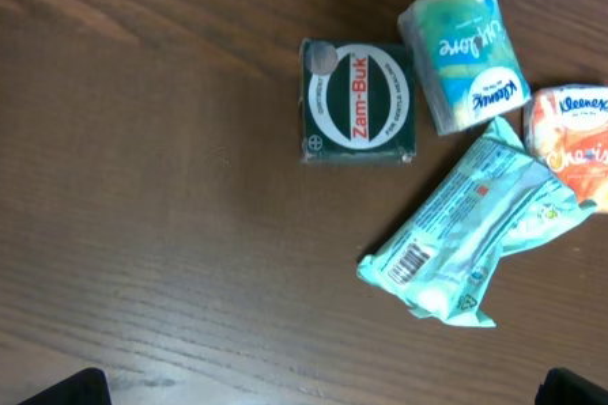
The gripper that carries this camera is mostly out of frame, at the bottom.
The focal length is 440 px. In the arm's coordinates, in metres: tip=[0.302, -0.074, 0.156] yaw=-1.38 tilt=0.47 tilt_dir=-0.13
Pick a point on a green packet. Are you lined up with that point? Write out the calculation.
Green packet: at (501, 208)
Where the gripper would land: (273, 293)
Gap right in the image ≈ 0.121 m
Gap up in the image ≈ 0.051 m
Image right, in the arm's axes = (cos(yaw), sin(yaw)) = (cos(-1.38), sin(-1.38)) = (0.190, -0.982)
Image up, in the arm's axes = (-sin(yaw), cos(yaw)) = (0.982, 0.190)
Move = gap right · image right + gap up · image up = 0.121 · (0.190, -0.982) + 0.051 · (0.982, 0.190) = (0.073, -0.109) m
New position = tip + move = (0.302, -0.074) + (0.073, -0.109) = (0.375, -0.183) m
Length of the move = √(0.073² + (-0.109)²) = 0.131 m
Lined up (within 0.02 m)? 0.131 ≥ 0.02, so no
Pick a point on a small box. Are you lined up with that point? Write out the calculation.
Small box: at (359, 74)
Where the gripper would land: (273, 293)
Gap right in the image ≈ 0.042 m
Gap up in the image ≈ 0.122 m
Image right, in the arm's axes = (cos(yaw), sin(yaw)) = (cos(-1.38), sin(-1.38)) = (0.190, -0.982)
Image up, in the arm's axes = (-sin(yaw), cos(yaw)) = (0.982, 0.190)
Move = gap right · image right + gap up · image up = 0.042 · (0.190, -0.982) + 0.122 · (0.982, 0.190) = (0.128, -0.018) m
New position = tip + move = (0.302, -0.074) + (0.128, -0.018) = (0.430, -0.092) m
Length of the move = √(0.128² + (-0.018)²) = 0.129 m
Lined up (within 0.02 m)? 0.129 ≥ 0.02, so no
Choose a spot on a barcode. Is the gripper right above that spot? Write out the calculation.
Barcode: at (416, 257)
Where the gripper would land: (273, 293)
Gap right in the image ≈ 0.076 m
Gap up in the image ≈ 0.023 m
Image right, in the arm's axes = (cos(yaw), sin(yaw)) = (cos(-1.38), sin(-1.38)) = (0.190, -0.982)
Image up, in the arm's axes = (-sin(yaw), cos(yaw)) = (0.982, 0.190)
Move = gap right · image right + gap up · image up = 0.076 · (0.190, -0.982) + 0.023 · (0.982, 0.190) = (0.037, -0.070) m
New position = tip + move = (0.302, -0.074) + (0.037, -0.070) = (0.339, -0.144) m
Length of the move = √(0.037² + (-0.070)²) = 0.079 m
Lined up (within 0.02 m)? 0.079 ≥ 0.02, so no
